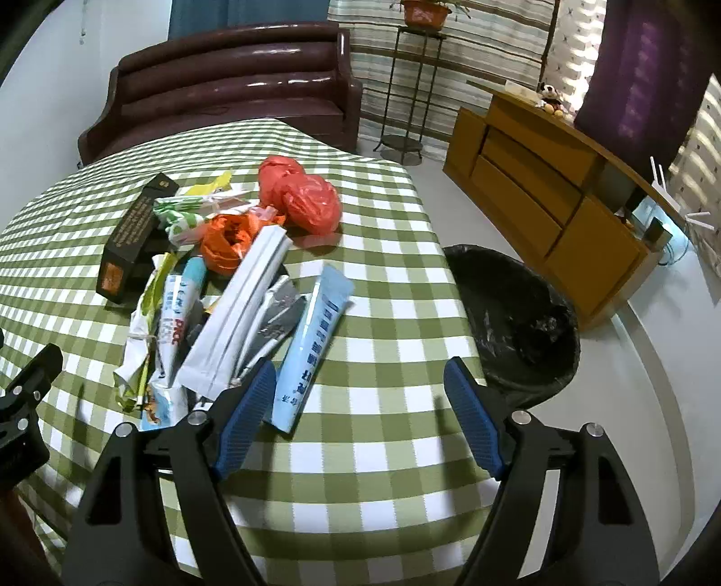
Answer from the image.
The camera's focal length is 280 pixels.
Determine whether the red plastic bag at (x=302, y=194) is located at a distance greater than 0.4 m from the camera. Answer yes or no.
no
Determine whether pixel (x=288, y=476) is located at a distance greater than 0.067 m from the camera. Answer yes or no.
yes
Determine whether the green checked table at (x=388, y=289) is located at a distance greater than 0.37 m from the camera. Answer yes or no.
no
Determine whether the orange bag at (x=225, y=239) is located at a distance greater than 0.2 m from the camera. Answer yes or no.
no
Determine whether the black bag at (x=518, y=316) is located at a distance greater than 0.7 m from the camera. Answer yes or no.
no
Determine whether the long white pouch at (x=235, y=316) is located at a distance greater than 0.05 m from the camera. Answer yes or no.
yes
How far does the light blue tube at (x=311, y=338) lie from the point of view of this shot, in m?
0.124 m from the camera.
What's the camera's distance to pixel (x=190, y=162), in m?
Roughly 0.302 m from the viewpoint.
